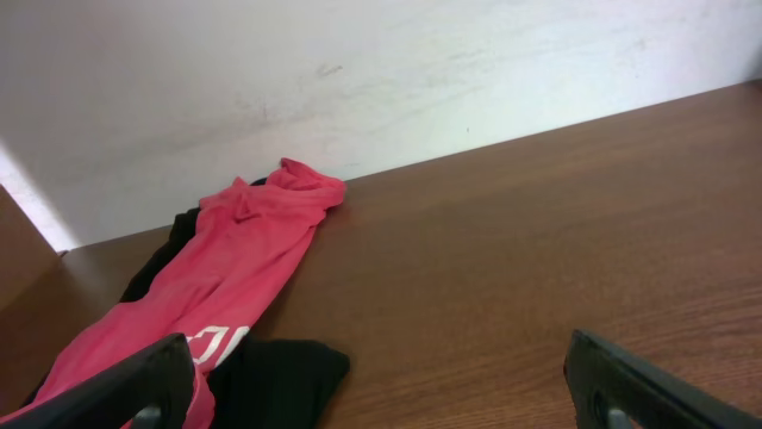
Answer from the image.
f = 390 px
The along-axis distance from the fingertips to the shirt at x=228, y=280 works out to 0.269 metres.
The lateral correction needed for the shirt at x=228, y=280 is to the left.
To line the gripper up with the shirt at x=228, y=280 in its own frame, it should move 0.166 metres left and 0.173 metres down.
